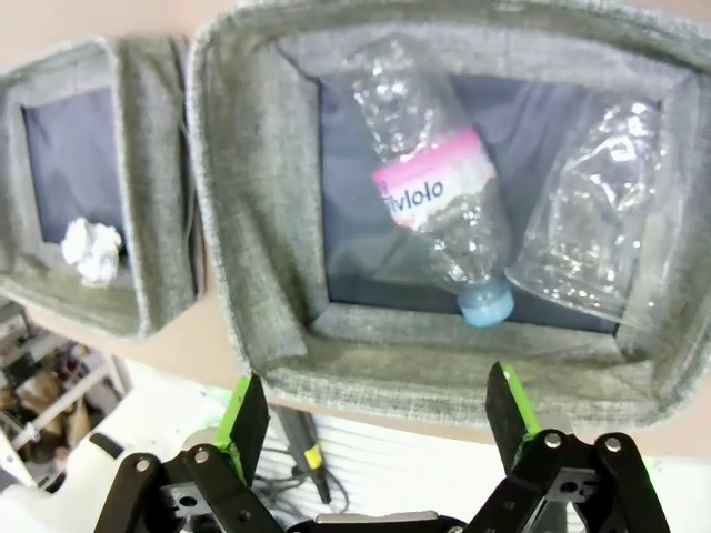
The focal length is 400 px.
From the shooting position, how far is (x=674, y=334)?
0.649 ft

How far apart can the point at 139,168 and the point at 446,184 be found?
0.18 metres

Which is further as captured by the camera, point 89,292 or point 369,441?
point 369,441

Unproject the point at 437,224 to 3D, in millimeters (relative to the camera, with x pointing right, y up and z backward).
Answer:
(44, 27, -207)

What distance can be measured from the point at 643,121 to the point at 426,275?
17.2 cm

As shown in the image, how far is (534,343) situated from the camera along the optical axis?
0.26 m

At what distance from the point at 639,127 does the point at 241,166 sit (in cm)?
23.5

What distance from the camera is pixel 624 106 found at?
18.1cm

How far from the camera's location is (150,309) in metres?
0.26

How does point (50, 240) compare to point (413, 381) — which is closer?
point (413, 381)

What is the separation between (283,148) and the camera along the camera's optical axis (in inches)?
9.55

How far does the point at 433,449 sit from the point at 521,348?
1.067ft

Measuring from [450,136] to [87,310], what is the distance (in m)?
0.32

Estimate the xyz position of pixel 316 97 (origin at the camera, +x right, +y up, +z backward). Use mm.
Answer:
(-23, 110, -232)

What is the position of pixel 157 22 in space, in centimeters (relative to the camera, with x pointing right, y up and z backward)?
(-15.1, 19.6, -24.5)

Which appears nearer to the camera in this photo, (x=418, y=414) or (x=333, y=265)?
(x=418, y=414)

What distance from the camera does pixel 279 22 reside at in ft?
0.57

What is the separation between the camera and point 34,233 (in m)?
0.37

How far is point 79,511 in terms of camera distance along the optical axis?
13.55 inches

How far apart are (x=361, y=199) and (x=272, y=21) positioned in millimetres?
122

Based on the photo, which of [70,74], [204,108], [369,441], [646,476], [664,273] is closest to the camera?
[646,476]

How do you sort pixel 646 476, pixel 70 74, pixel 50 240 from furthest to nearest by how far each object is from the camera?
pixel 50 240 → pixel 70 74 → pixel 646 476

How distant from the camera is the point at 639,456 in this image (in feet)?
0.26
